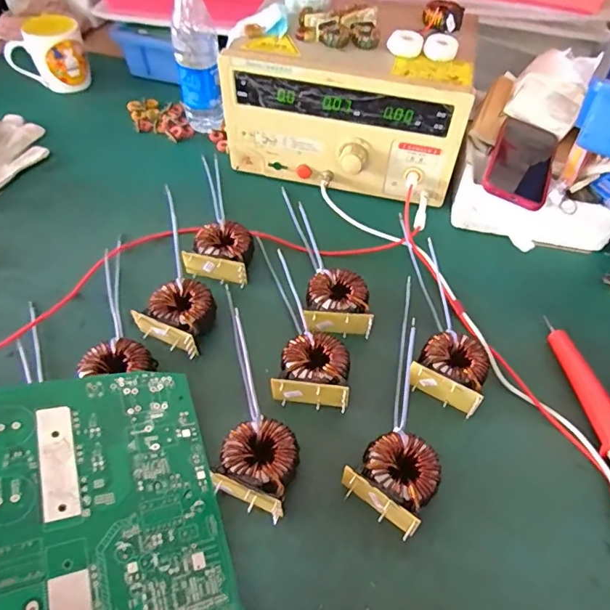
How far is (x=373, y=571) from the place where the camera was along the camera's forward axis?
0.385 metres

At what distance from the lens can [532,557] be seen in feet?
1.288

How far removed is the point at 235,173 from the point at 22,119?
1.173 ft

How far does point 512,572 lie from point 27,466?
1.325 feet

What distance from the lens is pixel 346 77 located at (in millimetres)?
593

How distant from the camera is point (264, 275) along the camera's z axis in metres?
0.608

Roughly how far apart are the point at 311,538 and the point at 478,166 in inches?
20.67

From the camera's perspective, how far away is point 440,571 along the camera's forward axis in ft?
1.271

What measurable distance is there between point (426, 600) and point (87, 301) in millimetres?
474

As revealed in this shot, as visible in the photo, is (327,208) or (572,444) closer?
(572,444)

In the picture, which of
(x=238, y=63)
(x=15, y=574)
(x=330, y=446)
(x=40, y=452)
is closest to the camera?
(x=15, y=574)

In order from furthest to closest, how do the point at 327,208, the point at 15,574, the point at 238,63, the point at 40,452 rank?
the point at 327,208 > the point at 238,63 > the point at 40,452 > the point at 15,574

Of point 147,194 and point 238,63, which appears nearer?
point 238,63

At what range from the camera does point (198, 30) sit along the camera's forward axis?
2.309 feet

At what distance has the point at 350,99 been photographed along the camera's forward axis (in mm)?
605

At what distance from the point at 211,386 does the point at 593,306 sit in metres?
0.473

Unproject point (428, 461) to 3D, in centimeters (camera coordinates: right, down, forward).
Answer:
(11.3, 14.3, 41.5)

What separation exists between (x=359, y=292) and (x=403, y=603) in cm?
31.0

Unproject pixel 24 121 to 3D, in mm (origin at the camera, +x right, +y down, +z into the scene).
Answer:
(-441, -286, 791)

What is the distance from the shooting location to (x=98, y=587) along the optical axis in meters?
0.323

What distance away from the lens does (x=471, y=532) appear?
0.407 meters

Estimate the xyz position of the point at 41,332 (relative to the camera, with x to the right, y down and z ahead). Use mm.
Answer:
(-280, 32, 517)

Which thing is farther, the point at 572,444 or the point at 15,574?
the point at 572,444
